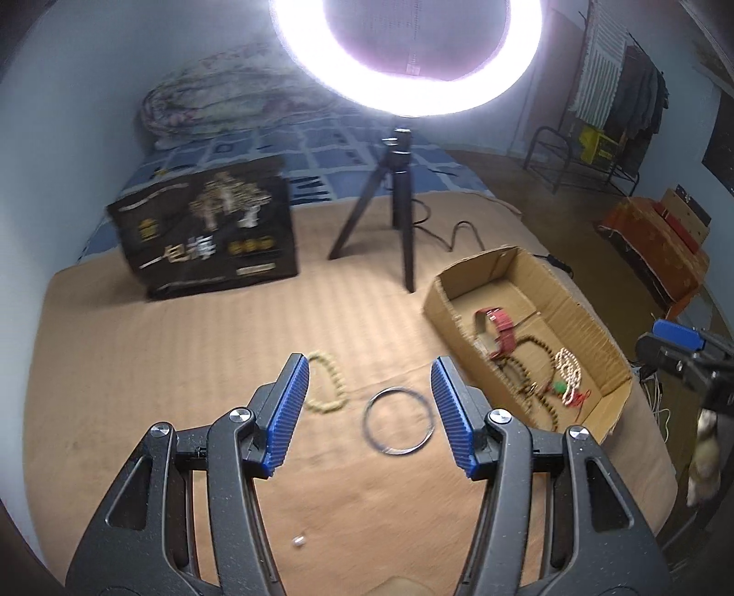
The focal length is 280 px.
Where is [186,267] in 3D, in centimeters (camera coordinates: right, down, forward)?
(-23.4, -2.8, 31.0)

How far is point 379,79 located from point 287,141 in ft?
2.053

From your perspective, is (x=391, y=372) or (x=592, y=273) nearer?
(x=391, y=372)

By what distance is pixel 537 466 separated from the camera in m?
0.061

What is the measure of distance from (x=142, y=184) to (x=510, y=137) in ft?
7.149

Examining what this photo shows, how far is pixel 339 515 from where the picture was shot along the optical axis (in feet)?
0.614

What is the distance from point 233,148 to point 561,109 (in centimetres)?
231.8

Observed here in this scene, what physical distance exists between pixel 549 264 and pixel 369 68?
0.441 m

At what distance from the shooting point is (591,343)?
279mm

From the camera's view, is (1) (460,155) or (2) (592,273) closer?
(2) (592,273)

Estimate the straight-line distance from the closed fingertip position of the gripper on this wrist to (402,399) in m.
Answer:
0.163

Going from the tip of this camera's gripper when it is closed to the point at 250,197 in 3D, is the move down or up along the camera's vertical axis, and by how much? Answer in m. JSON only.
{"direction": "up", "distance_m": 0.138}

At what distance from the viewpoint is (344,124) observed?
87.4 cm

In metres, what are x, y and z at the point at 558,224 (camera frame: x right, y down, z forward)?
(0.991, -0.333, 1.200)

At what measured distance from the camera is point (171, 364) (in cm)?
26.1

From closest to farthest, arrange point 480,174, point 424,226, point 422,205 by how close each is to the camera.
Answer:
point 424,226, point 422,205, point 480,174

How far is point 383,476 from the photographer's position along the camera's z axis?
21.5cm

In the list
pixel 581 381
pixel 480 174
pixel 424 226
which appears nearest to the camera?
pixel 581 381

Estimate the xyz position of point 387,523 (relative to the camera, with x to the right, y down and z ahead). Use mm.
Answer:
(18, 205, 184)

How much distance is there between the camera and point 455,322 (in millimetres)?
267

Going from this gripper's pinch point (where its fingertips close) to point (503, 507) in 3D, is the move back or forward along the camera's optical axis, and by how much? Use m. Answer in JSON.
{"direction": "back", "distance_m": 0.088}

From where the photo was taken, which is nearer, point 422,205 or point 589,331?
point 589,331

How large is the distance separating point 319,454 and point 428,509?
0.374ft

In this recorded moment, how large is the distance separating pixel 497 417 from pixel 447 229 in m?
0.428

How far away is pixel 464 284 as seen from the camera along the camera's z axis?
1.154ft

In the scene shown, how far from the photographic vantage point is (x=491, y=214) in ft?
1.723

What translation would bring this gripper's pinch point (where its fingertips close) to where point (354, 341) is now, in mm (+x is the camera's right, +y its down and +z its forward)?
(-15, 24, 180)
